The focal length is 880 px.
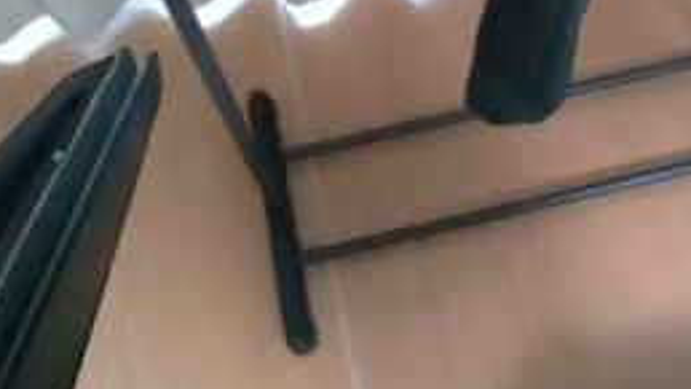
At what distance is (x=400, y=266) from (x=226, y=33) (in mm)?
524

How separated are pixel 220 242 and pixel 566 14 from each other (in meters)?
0.930

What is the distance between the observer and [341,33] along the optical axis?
1.471 meters

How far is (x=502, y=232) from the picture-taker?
4.188ft

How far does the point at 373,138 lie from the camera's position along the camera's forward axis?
136.3cm

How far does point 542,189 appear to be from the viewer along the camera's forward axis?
1294 millimetres

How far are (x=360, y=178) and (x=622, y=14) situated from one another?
51.2cm

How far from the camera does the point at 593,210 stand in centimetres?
126.6

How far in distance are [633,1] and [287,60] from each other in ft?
1.915

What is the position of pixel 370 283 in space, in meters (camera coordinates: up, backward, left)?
(-0.125, -1.282, -0.037)

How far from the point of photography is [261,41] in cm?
148.8

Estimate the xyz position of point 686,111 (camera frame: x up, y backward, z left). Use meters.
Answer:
(0.127, -1.306, -0.522)

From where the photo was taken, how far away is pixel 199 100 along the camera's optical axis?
1.451m

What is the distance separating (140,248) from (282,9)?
470 millimetres

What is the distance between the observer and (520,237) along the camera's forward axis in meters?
1.270

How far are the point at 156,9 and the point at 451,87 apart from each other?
20.63 inches

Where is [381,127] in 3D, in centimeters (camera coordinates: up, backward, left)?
(10.7, -137.9, -5.6)

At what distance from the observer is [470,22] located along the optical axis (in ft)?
4.705
